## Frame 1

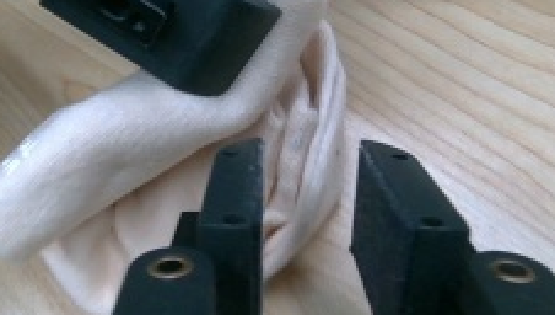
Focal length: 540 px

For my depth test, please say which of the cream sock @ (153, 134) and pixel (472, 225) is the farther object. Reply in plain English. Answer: Pixel (472, 225) is more distant.
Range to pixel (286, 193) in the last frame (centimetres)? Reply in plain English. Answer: 11.6cm from the camera.
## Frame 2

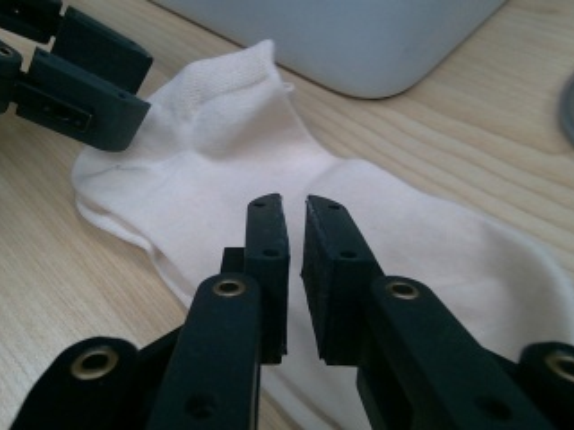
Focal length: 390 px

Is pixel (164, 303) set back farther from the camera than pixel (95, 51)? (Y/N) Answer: N
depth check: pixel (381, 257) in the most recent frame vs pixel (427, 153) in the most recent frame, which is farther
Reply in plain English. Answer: That's pixel (427, 153) in the most recent frame.
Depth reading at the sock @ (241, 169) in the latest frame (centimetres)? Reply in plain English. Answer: Approximately 15.0cm.
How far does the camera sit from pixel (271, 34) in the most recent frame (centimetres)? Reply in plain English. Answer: Maybe 18.8cm.
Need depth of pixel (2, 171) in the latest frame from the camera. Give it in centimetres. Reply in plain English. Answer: Approximately 16.7cm.
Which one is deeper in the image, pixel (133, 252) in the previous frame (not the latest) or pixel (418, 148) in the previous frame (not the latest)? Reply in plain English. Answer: That's pixel (418, 148) in the previous frame (not the latest).
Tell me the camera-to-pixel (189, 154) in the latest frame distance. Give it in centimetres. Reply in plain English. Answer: Maybe 15.2cm.
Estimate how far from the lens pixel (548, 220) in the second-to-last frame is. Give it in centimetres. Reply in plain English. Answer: Somewhere near 12.9cm.
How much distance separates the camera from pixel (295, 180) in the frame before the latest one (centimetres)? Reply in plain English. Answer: That's 12.4cm.
